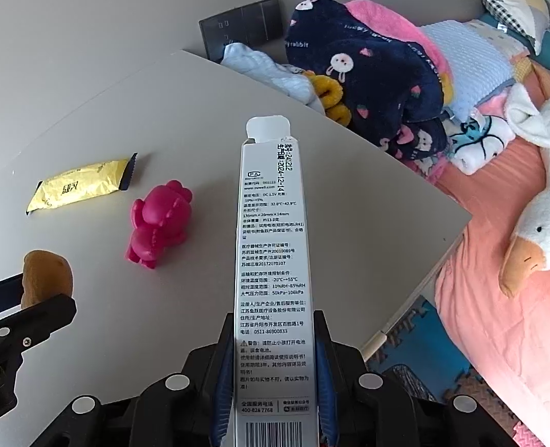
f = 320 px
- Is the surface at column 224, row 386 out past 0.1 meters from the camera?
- nope
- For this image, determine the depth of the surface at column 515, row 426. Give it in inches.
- roughly 23.9 inches
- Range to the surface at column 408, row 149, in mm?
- roughly 452 millimeters
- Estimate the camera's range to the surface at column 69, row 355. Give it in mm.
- roughly 185 millimeters
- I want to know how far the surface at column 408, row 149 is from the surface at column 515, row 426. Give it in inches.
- roughly 36.7 inches
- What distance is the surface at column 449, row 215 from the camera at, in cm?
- roughly 22.3 centimeters
